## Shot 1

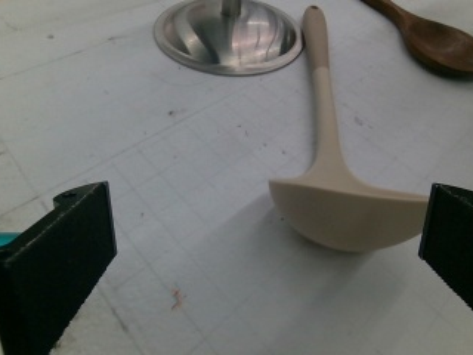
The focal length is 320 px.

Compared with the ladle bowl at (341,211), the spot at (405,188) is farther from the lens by 71 millimetres.
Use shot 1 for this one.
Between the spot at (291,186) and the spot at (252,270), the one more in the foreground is the spot at (291,186).
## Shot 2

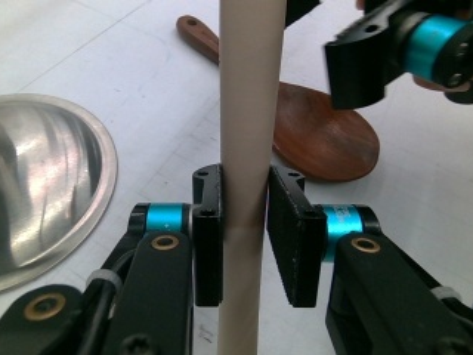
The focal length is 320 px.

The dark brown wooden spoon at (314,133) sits 236 millimetres from the camera.
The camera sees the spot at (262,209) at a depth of 94 millimetres.
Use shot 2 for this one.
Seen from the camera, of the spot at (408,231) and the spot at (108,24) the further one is the spot at (108,24).
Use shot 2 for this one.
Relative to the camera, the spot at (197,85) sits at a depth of 261 millimetres.
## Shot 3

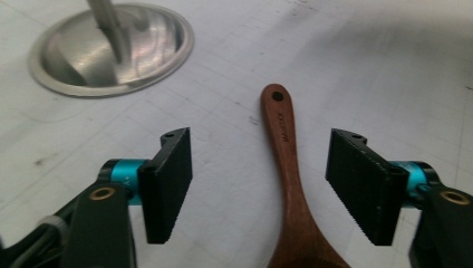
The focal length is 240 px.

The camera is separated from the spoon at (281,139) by 161 millimetres.
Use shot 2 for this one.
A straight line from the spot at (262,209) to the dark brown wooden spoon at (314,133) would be 155 millimetres long.
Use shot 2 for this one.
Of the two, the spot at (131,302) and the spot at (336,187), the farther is the spot at (336,187).
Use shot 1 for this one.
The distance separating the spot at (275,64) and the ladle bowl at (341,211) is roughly 184 millimetres.
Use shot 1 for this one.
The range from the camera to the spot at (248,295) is 167 millimetres.
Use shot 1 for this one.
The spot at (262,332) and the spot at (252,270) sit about 31 millimetres from each other.
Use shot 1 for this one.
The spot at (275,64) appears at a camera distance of 288 millimetres.
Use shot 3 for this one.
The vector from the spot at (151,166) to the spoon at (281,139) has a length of 105 millimetres.
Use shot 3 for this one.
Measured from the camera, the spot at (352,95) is 203 millimetres away.
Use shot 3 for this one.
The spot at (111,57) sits 212 millimetres from the camera.
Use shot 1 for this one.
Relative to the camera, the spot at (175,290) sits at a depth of 165 millimetres.
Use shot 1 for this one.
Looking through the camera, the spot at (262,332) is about 156 millimetres away.
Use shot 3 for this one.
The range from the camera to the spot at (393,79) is 216 millimetres.
